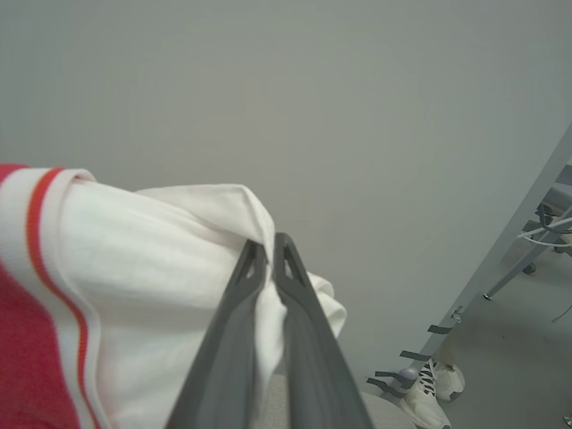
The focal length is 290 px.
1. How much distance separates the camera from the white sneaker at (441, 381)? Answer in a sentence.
The depth is 37.9 inches.
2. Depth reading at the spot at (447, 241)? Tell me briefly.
About 20.7 inches from the camera.
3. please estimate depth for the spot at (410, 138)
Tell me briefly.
Roughly 17.4 inches from the viewpoint.
